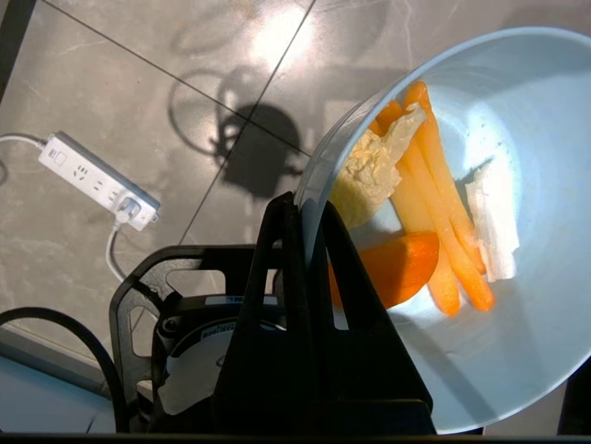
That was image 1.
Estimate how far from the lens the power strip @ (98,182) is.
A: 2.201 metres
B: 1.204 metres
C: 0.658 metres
C: 0.658 metres
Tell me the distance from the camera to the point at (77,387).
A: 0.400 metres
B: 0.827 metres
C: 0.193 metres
B: 0.827 metres
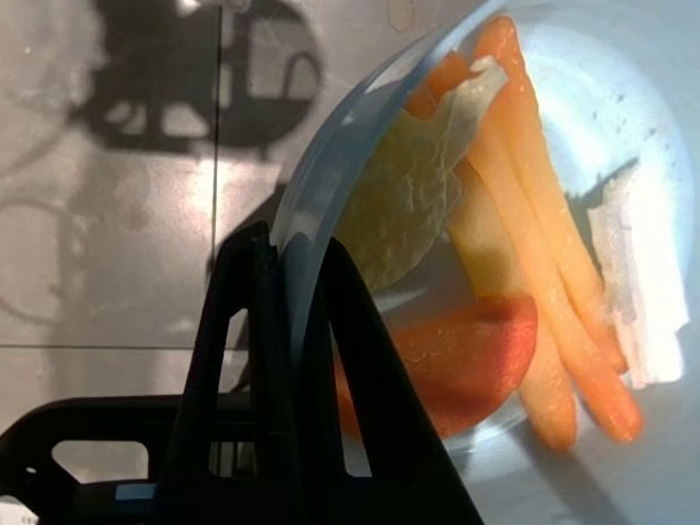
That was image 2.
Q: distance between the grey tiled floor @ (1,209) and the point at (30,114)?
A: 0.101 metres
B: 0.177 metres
A: 0.101 metres
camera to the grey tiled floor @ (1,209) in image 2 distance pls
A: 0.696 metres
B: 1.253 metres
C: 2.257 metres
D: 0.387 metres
A: 0.696 metres
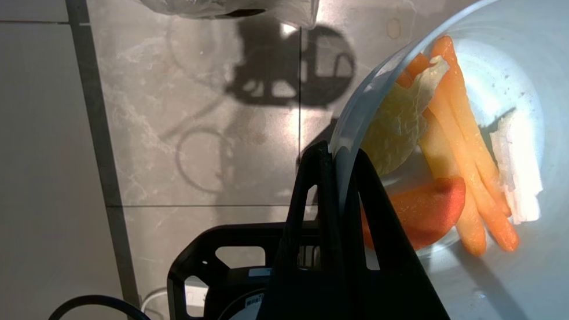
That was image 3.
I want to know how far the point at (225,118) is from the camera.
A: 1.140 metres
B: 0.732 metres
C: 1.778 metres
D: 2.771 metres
B: 0.732 metres
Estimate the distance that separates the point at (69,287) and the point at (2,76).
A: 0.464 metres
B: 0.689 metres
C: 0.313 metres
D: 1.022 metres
C: 0.313 metres
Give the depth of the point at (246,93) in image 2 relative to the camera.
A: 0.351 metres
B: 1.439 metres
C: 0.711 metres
C: 0.711 metres
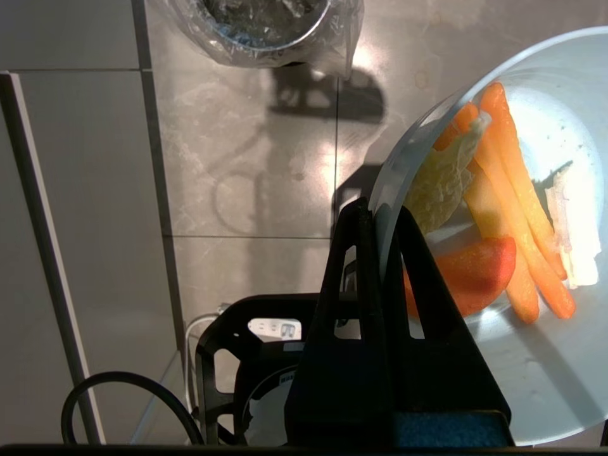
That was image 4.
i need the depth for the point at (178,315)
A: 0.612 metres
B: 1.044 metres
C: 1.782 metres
B: 1.044 metres
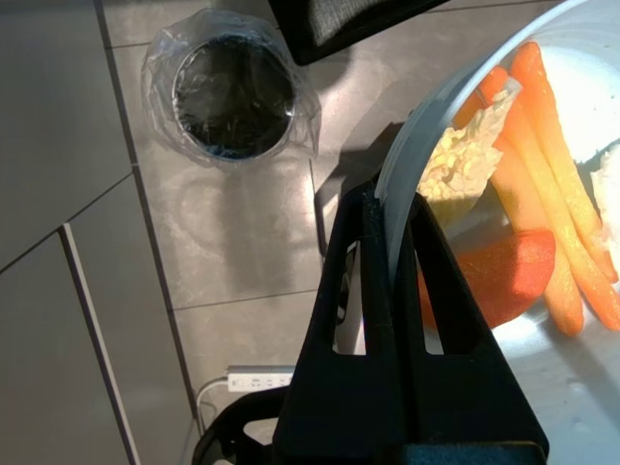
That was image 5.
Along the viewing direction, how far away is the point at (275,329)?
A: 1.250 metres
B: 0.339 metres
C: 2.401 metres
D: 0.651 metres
A: 1.250 metres
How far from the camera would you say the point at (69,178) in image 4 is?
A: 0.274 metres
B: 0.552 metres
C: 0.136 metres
B: 0.552 metres
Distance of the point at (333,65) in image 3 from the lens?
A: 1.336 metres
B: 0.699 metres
B: 0.699 metres
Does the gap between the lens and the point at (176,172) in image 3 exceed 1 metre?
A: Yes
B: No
B: No
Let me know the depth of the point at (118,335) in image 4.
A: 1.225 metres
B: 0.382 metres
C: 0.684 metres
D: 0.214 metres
C: 0.684 metres
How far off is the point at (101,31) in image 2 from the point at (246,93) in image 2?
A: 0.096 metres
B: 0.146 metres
B: 0.146 metres
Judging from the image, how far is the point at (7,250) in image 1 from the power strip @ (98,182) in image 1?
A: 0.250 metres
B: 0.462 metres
A: 0.250 metres
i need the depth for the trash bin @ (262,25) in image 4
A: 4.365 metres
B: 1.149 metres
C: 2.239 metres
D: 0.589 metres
D: 0.589 metres
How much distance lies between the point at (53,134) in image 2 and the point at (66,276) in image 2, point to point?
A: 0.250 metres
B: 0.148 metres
B: 0.148 metres
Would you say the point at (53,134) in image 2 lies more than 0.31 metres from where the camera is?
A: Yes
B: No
A: Yes
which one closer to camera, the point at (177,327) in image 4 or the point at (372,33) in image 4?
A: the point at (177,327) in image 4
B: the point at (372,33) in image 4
B: the point at (372,33) in image 4
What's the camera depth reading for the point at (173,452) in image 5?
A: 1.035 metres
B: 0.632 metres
A: 1.035 metres
